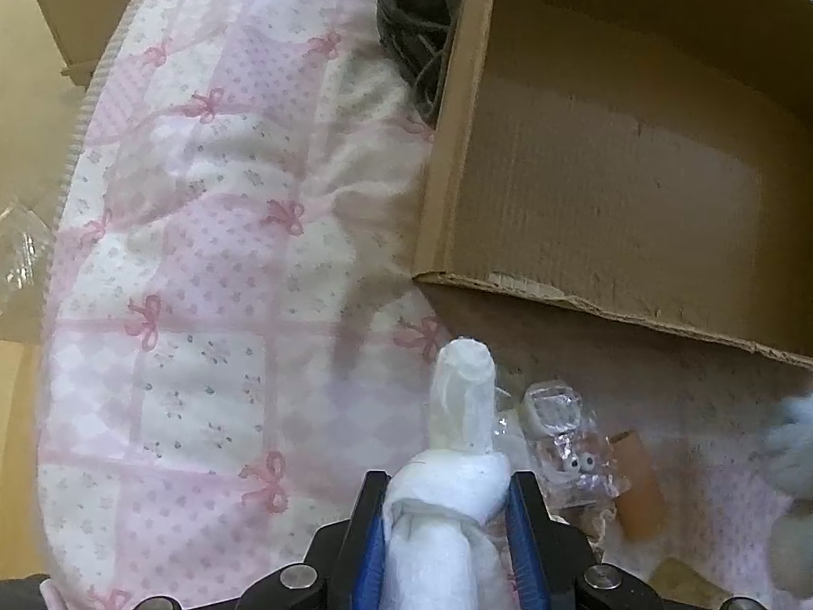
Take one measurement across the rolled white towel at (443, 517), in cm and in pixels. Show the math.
Actual size ≈ 2.4 cm
Opposite edges: (383, 514), (491, 521)
Size in the image = sqrt((491 - 383)^2 + (521 - 514)^2) = 108 px
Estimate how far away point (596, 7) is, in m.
0.212
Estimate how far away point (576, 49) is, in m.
0.227
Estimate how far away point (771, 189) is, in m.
0.254
